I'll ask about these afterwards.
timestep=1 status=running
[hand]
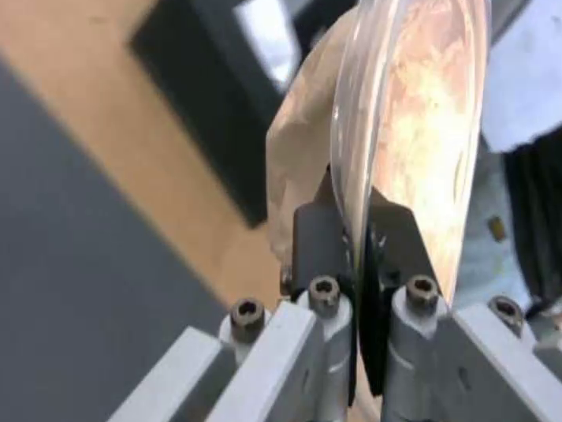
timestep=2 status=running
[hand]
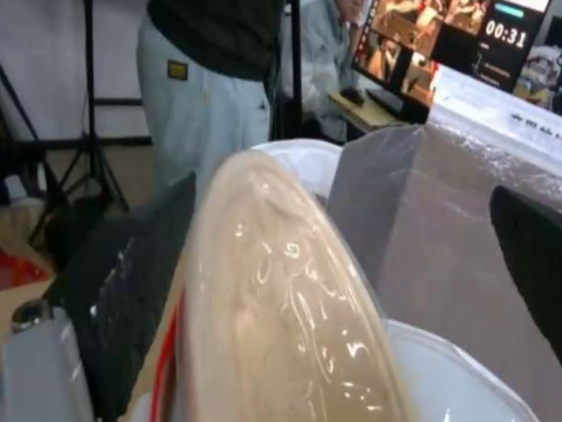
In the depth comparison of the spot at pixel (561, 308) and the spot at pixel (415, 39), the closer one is the spot at pixel (561, 308).
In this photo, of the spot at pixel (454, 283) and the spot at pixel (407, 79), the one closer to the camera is the spot at pixel (454, 283).
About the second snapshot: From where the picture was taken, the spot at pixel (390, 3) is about 1.416 m away.
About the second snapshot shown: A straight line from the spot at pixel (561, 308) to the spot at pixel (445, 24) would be 1.336 m long.
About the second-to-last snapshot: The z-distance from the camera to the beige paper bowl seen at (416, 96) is 0.171 m.
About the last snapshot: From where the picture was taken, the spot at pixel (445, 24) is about 1.234 m away.
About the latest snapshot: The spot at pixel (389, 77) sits 1.421 m from the camera.
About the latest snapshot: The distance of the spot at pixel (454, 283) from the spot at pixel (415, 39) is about 1.171 m.
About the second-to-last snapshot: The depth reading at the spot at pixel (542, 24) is 2.043 m.
